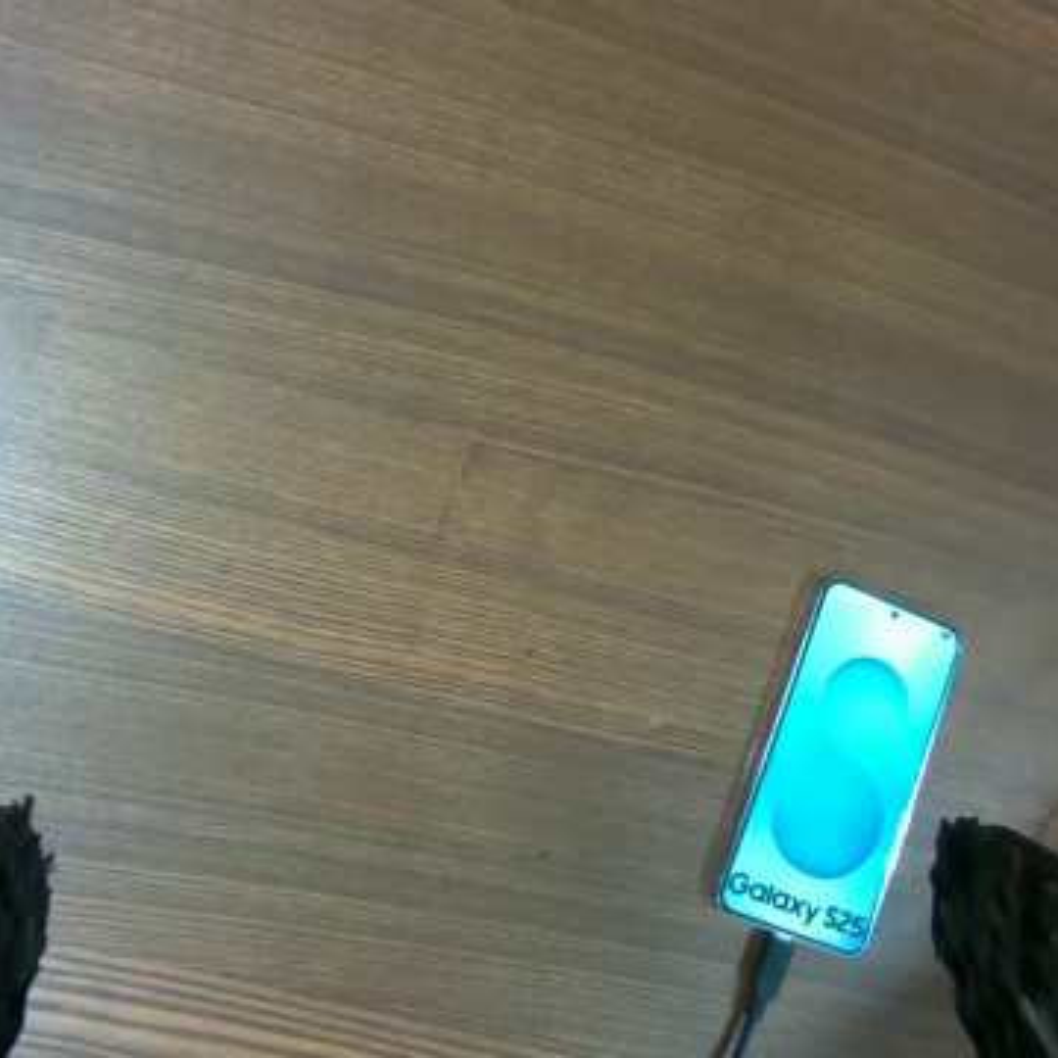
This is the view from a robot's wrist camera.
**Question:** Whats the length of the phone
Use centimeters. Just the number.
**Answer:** 14

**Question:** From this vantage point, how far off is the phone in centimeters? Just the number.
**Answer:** 39

